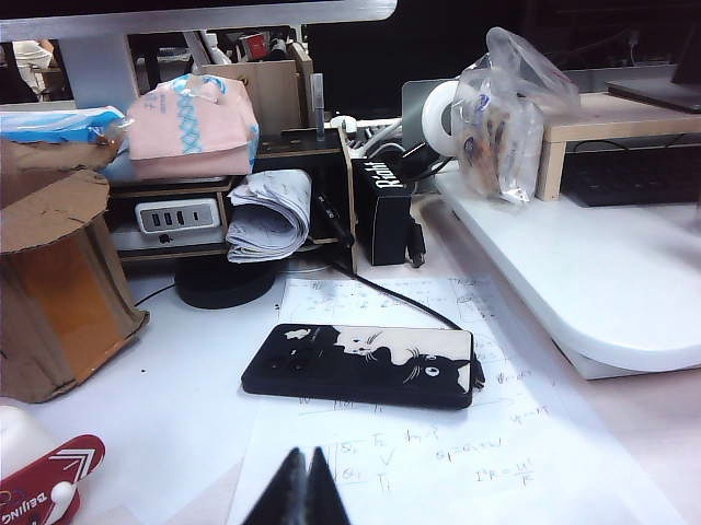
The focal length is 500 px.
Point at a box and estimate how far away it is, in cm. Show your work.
Position in the image: (59, 284)
Opposite edges: (73, 173), (73, 387)
Span in pixels = 387 - 173 = 214 px
Actual span ≈ 16.0 cm
Depth = focal length × actual span / span in pixels = 500 × 16.0 / 214 = 37.4 cm
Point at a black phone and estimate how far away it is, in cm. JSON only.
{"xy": [362, 365], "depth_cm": 37.0}
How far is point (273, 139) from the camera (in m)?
0.604
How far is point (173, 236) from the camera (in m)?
0.496
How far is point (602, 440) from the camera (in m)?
0.316
